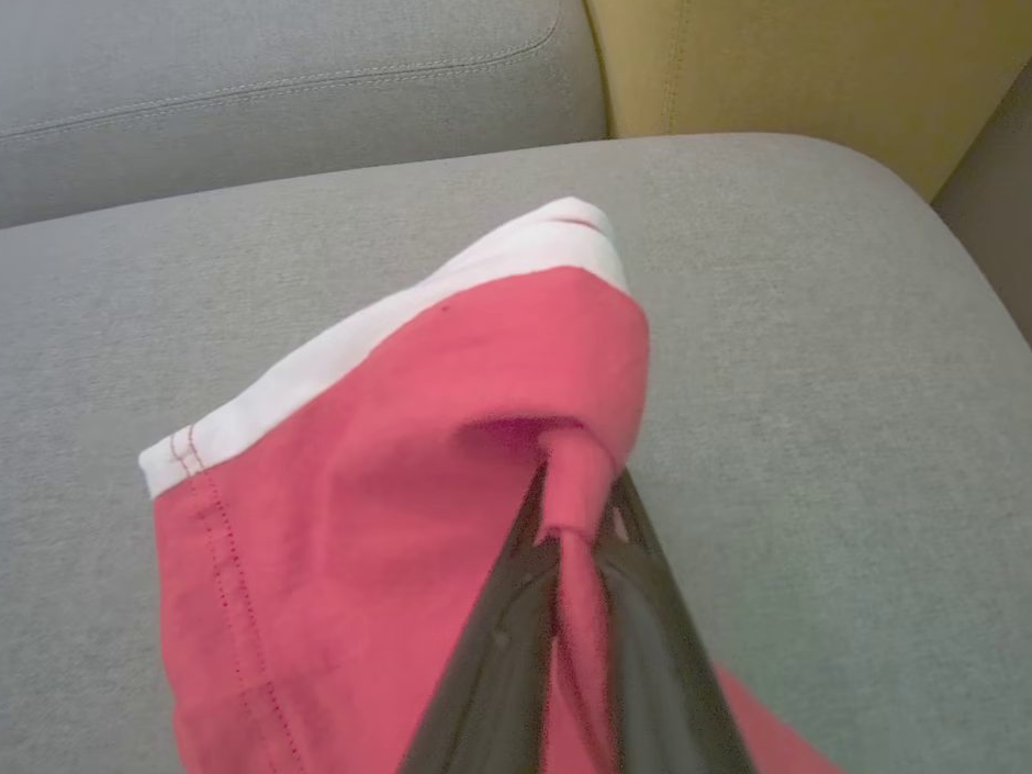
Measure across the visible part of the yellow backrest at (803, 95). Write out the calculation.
Actual size: about 30.0 cm
Edge pixels: (608, 95), (1002, 95)
Size in the image = 1002 - 608 = 394 px
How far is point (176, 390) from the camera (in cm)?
22.5
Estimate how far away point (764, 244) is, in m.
0.272
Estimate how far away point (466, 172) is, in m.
0.306
